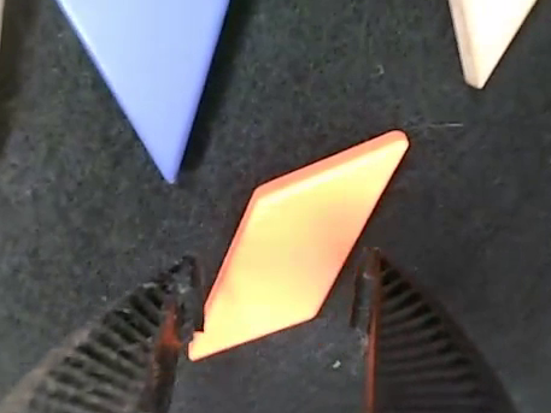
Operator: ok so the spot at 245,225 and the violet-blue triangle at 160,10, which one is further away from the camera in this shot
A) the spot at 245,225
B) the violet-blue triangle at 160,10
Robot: A
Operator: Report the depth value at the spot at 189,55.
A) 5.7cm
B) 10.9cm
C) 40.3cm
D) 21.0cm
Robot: B
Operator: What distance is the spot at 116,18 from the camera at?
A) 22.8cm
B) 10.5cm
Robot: B
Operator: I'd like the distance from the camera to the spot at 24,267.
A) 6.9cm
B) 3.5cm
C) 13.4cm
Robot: C
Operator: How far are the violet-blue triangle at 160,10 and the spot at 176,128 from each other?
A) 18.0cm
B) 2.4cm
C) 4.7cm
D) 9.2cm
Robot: B
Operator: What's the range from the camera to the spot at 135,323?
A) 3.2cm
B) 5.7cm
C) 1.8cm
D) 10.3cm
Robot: D
